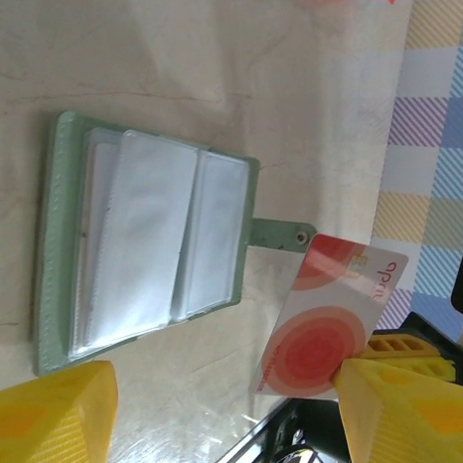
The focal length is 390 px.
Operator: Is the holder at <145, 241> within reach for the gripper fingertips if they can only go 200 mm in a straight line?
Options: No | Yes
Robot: Yes
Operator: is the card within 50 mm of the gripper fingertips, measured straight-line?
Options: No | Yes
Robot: No
